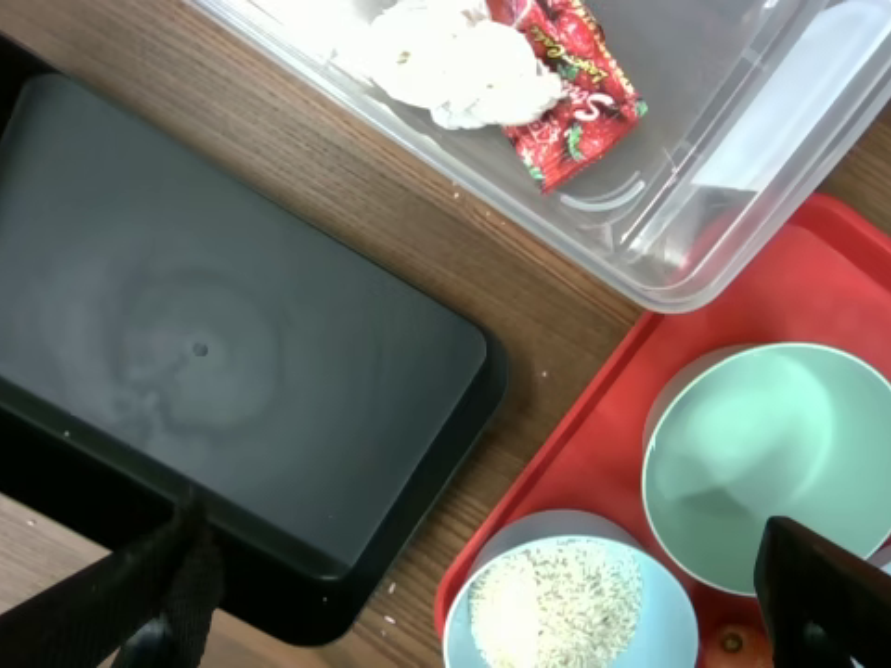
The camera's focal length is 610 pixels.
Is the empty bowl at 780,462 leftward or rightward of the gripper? Aligning the TCP with the empty bowl at 780,462 requires a shift to the right.
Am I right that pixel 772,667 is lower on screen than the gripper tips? Yes.
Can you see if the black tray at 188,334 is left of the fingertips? yes
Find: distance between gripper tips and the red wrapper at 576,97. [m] The gap from the gripper tips to the red wrapper at 576,97 is around 0.210 meters.
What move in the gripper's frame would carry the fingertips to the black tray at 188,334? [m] Measured from the fingertips in the gripper frame, the black tray at 188,334 lies 0.149 meters left, 0.059 meters down and 0.197 meters forward.
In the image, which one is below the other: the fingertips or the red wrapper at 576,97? The fingertips appear below the red wrapper at 576,97 in the image.
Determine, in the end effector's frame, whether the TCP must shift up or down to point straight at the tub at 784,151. In the end effector's frame, the vertical direction toward the tub at 784,151 is up.
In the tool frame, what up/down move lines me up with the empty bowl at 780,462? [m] The up/down move of the end effector in its own frame that lines it up with the empty bowl at 780,462 is 0.123 meters down.
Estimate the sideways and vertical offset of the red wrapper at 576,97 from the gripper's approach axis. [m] Aligning the claw with the red wrapper at 576,97 in the gripper frame takes 0.037 meters right and 0.051 meters up.
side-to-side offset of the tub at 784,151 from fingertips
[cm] The horizontal offset in the image from the tool tip to the tub at 784,151 is 9.7 centimeters right.
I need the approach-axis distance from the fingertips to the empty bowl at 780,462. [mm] The remaining forward travel before the fingers are even with the empty bowl at 780,462 is 179 millimeters.
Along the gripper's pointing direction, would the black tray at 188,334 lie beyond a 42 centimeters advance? no
